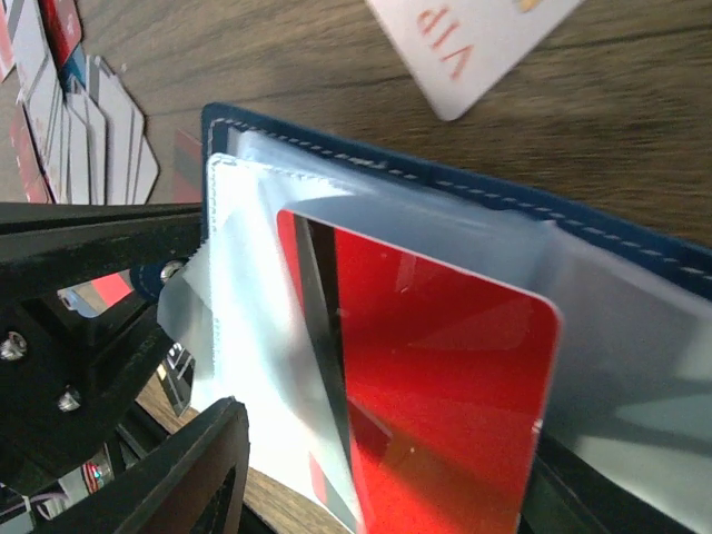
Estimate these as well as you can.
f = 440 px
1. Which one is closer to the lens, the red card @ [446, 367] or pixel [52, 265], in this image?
red card @ [446, 367]
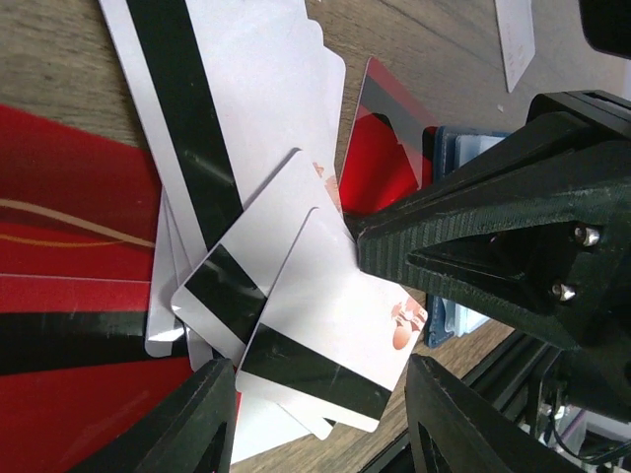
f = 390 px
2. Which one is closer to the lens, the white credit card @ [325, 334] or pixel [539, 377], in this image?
white credit card @ [325, 334]
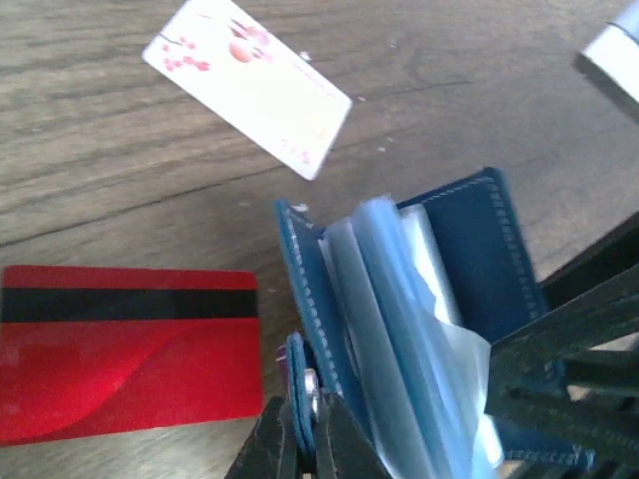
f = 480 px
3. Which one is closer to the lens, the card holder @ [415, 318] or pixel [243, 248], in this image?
card holder @ [415, 318]
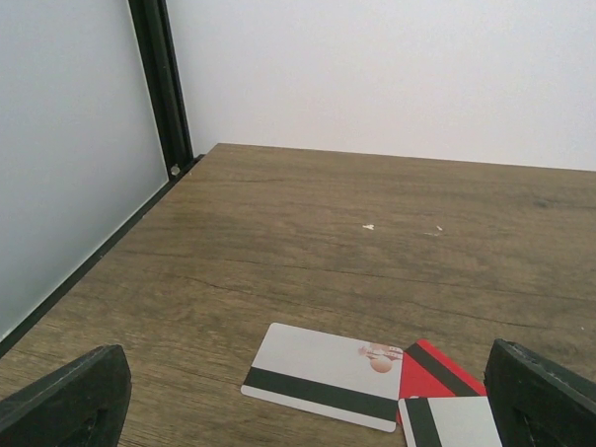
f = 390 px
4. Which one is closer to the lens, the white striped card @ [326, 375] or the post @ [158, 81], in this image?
white striped card
